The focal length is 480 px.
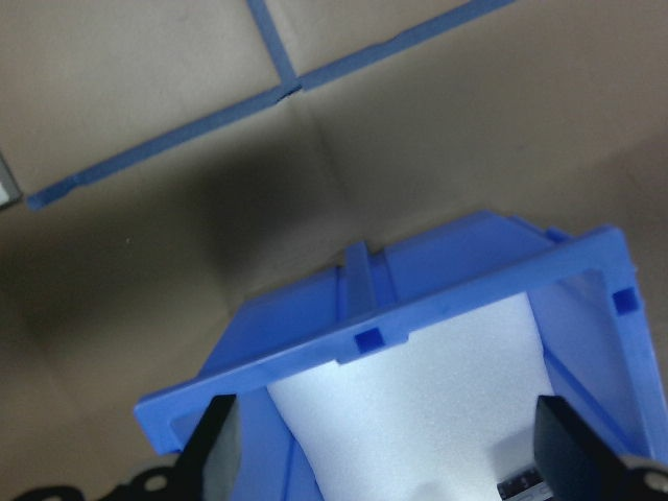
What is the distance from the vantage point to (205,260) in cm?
32.2

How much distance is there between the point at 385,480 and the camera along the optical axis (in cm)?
34.8

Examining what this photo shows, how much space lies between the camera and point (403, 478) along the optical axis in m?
0.347

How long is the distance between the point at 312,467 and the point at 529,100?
0.284 metres

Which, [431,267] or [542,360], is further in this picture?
[542,360]

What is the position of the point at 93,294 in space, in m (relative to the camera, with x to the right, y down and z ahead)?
(-0.167, 0.030, 0.329)

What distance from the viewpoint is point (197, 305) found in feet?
1.081

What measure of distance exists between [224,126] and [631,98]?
249mm

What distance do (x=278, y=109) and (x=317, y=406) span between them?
200mm

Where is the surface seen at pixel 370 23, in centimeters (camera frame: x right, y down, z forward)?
(1.9, -13.4, 28.5)

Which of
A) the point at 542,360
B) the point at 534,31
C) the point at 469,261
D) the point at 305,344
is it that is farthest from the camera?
the point at 542,360

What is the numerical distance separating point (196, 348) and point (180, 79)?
0.177 metres

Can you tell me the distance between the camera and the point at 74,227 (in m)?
0.318

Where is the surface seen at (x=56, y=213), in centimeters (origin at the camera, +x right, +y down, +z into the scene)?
(-18.4, -2.5, 31.6)

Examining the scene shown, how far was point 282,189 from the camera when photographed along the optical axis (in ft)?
1.015

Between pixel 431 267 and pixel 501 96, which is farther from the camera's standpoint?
pixel 501 96

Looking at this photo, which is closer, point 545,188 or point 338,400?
point 545,188

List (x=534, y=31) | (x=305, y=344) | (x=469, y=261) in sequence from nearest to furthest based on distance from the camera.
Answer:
(x=305, y=344) → (x=469, y=261) → (x=534, y=31)

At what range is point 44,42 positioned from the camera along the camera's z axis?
0.952 ft

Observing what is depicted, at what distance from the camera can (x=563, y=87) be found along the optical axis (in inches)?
11.47

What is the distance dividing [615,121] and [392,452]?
26.2 cm

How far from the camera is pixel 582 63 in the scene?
0.944 ft
